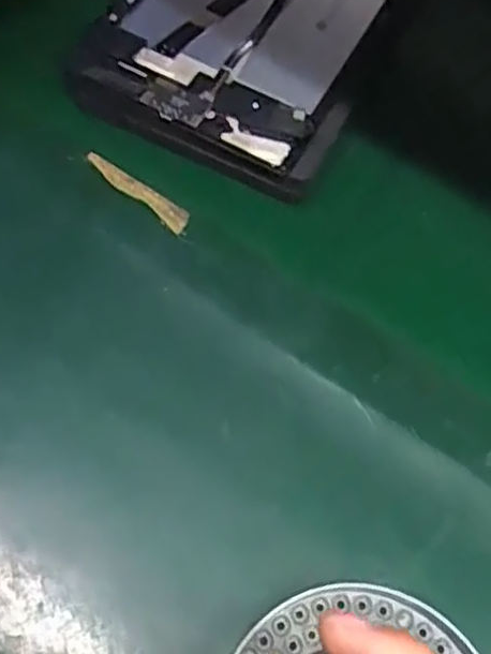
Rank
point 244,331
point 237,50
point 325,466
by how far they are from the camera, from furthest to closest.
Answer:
point 237,50
point 244,331
point 325,466

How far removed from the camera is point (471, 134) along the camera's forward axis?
109.2 centimetres

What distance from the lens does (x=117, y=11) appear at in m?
0.434

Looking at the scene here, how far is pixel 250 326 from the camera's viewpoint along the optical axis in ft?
1.234

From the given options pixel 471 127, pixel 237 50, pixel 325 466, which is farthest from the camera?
pixel 471 127

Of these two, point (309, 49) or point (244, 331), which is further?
point (309, 49)

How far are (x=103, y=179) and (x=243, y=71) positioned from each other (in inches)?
4.21

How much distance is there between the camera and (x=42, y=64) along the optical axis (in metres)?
0.429

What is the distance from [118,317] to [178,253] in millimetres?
49

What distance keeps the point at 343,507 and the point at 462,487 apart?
58mm

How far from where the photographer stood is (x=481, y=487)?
0.345m

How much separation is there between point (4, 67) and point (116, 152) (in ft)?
0.305

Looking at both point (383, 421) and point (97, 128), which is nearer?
point (383, 421)

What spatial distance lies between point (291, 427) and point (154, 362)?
72 mm

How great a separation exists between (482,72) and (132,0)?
741 millimetres

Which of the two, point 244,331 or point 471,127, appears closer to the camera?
point 244,331

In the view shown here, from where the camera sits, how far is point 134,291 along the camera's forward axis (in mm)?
368

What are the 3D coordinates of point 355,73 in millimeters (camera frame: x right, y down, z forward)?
(69, -158, 447)

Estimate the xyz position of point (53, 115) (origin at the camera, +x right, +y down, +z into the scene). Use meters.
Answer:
(-0.111, -0.122, 0.413)

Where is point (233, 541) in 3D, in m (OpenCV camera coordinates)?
(-0.005, 0.094, 0.326)

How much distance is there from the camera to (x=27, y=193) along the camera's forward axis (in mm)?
402

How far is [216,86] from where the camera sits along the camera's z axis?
415 millimetres

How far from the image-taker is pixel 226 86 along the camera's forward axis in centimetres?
41.5
